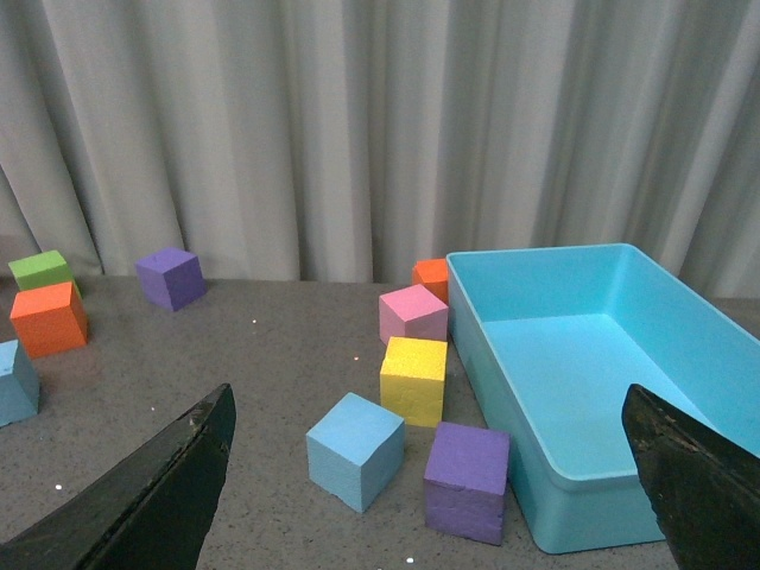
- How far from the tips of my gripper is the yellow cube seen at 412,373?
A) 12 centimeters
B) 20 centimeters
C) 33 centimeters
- C
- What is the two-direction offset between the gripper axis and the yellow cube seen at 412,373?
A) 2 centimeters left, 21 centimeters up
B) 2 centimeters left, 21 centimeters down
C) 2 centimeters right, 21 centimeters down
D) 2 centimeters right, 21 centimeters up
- C
